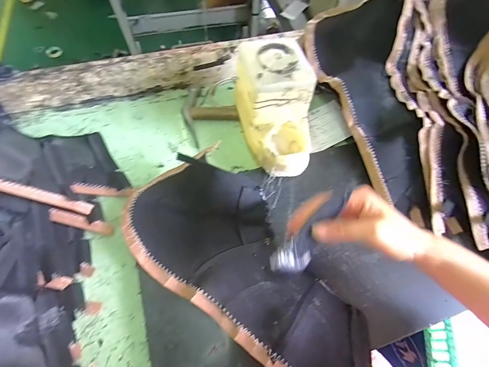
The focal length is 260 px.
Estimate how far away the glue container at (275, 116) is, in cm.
42.4
